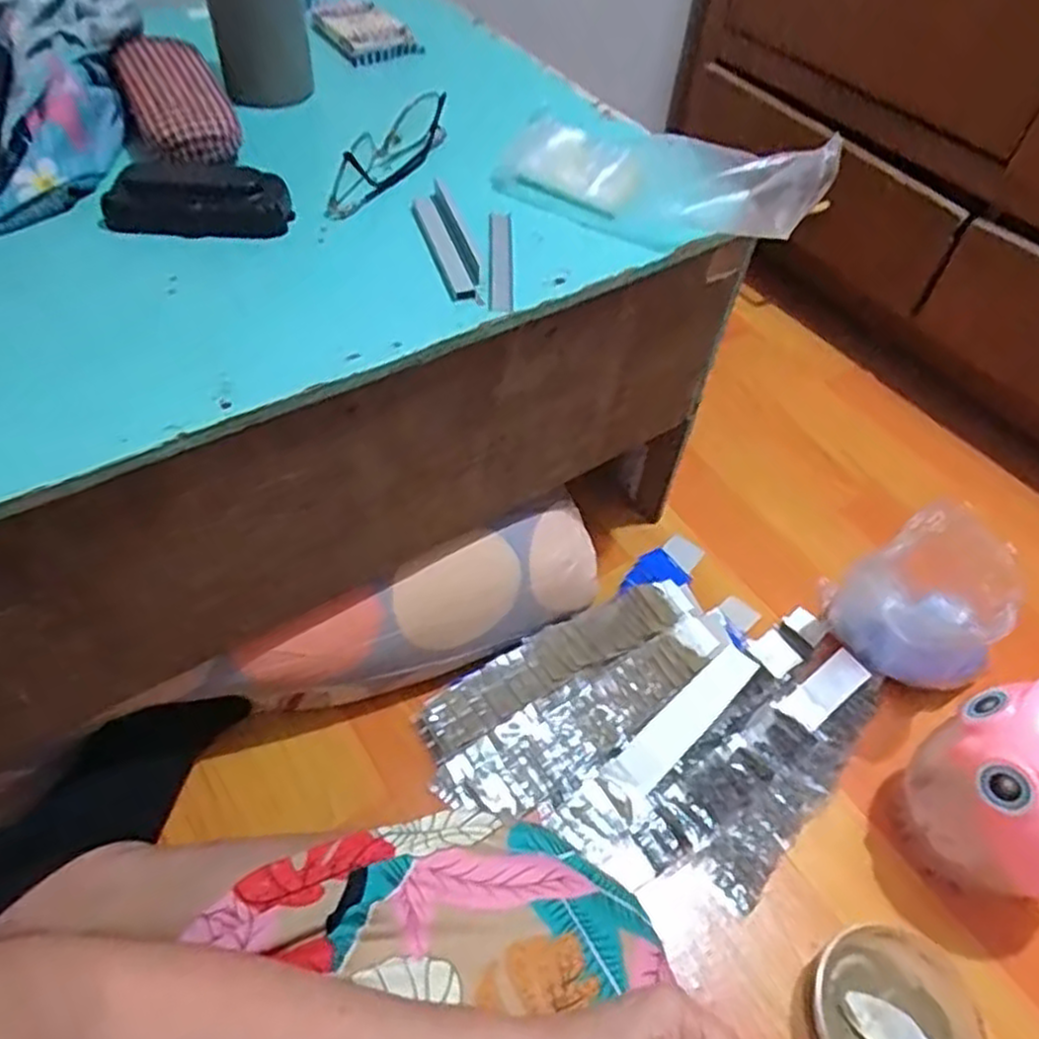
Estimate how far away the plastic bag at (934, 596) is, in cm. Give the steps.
Edges: (992, 533), (869, 670)
True size: about 15.8 cm
Apparent size = sqrt((992 - 869)^2 + (670 - 533)^2) = 184 px
Focal length: about 740 px
Distance = focal length * true size / apparent size = 740 * 15.8 / 184 = 63.5 cm
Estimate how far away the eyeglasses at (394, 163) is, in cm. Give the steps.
Edges: (444, 92), (327, 216)
True size: about 11.9 cm
Apparent size = sqrt((444 - 327)^2 + (216 - 92)^2) = 170 px
Distance = focal length * true size / apparent size = 740 * 11.9 / 170 = 51.8 cm
